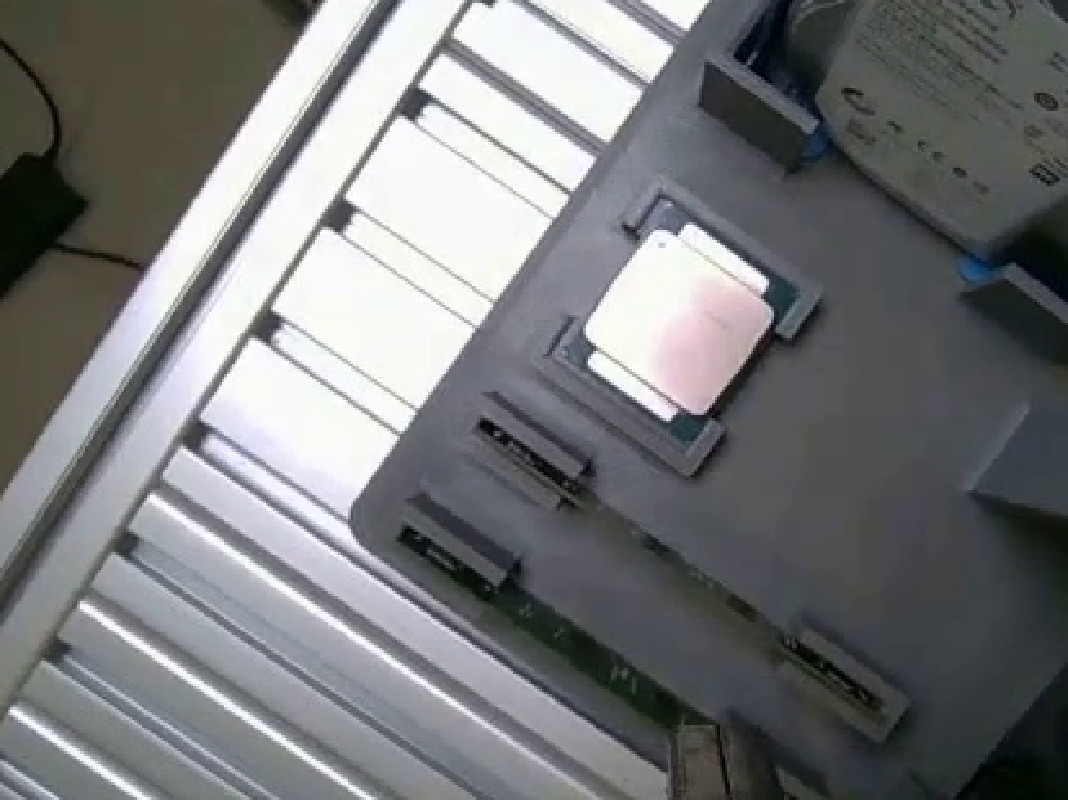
Suppose this picture is shown in an ordinary, unmirrored preview. Does the square processor appear on the left or right side of the hard drive? Answer in JSON.
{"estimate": "left"}
Would the square processor take up less of the picture if it were relocated to the hard drive's position? Answer in JSON.
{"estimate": "no"}
Would the square processor have to shift right in the image to move horizontally toward the hard drive? Answer in JSON.
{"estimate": "yes"}
